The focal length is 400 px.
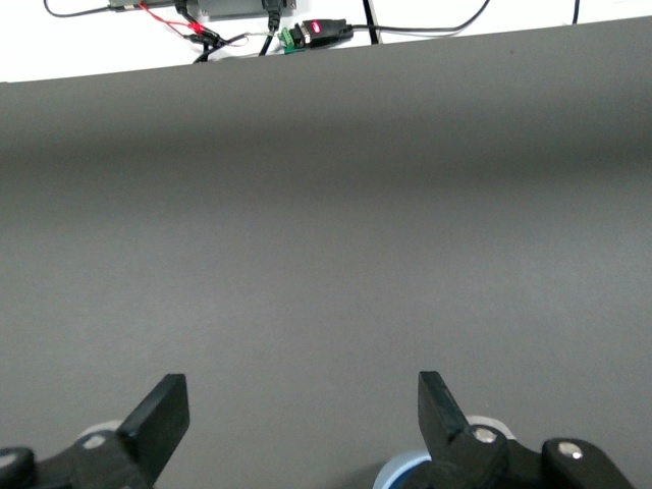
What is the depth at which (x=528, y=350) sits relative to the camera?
0.34 meters

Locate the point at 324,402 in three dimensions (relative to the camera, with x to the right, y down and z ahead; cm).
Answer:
(-0.4, 13.0, 33.2)

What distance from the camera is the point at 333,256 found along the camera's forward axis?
0.38 meters

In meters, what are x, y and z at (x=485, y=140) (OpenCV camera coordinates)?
(0.166, -0.116, 0.417)

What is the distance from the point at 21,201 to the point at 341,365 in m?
0.37

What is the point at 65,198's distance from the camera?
0.41m

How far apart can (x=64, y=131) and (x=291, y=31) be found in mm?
279

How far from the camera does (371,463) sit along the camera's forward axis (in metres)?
0.32

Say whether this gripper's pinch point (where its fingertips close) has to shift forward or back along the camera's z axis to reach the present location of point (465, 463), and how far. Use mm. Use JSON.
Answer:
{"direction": "back", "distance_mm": 71}

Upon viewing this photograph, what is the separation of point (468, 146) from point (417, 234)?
118 mm

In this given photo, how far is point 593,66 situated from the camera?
0.45 metres

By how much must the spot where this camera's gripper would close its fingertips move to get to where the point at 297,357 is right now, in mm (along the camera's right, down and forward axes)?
(-17, 32, 182)

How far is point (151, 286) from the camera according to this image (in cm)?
37.0

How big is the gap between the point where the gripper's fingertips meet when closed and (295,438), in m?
0.18

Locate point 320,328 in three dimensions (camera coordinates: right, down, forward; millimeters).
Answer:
(-8, 71, 354)

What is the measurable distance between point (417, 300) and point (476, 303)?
0.05 m

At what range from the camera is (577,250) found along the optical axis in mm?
374

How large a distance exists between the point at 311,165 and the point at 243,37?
0.649 ft

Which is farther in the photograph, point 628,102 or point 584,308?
point 628,102

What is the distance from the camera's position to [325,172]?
0.41m

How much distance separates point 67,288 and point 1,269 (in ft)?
0.24

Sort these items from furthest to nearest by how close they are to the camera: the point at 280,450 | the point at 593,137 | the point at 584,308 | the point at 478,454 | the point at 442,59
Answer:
the point at 442,59 > the point at 593,137 > the point at 584,308 > the point at 280,450 > the point at 478,454

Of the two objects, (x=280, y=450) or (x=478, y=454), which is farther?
(x=280, y=450)

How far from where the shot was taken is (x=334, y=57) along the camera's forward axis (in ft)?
1.50

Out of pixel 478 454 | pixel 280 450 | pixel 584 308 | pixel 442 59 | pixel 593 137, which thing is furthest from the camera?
pixel 442 59

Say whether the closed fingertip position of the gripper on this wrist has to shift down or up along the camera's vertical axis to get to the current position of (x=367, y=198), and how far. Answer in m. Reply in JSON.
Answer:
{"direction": "up", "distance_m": 0.113}

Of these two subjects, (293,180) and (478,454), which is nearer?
(478,454)
